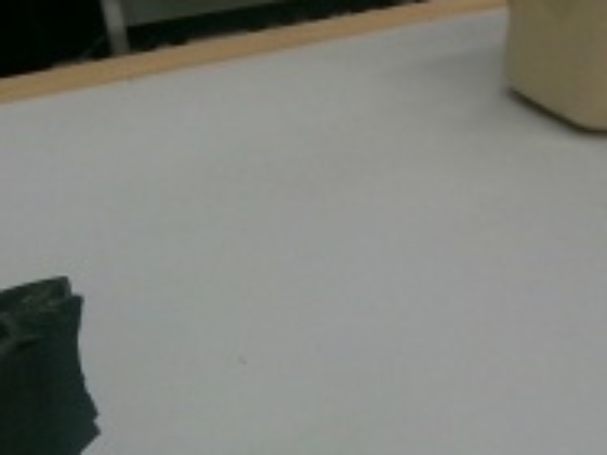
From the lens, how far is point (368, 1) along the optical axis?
1894 mm

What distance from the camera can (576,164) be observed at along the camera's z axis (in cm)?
31.0

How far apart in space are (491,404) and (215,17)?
173.9cm

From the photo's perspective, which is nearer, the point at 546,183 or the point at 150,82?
the point at 546,183

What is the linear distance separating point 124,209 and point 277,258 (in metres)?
0.077

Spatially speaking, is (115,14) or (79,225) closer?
(79,225)

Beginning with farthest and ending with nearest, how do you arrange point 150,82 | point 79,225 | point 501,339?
point 150,82, point 79,225, point 501,339

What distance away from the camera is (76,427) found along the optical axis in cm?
8.5

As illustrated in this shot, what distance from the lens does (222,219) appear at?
0.958 ft

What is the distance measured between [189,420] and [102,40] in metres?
1.685

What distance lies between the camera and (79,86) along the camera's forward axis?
46.3 cm

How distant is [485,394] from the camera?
7.93 inches

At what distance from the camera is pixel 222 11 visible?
1.813 meters

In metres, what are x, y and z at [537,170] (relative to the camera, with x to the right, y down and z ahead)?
(0.104, -0.025, 0.307)

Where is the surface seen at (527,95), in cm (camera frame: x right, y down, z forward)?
(11.4, -6.6, 35.5)

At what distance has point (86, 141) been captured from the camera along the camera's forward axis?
14.13 inches

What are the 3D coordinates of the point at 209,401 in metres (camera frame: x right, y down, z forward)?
(-0.028, 0.052, 0.208)

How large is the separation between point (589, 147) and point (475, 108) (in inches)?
2.54

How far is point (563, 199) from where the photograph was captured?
286 mm

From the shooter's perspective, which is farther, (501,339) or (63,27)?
(63,27)

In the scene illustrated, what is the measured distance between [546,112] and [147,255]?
21.2cm

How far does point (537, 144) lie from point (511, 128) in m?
0.019

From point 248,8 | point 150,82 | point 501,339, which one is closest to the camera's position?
point 501,339
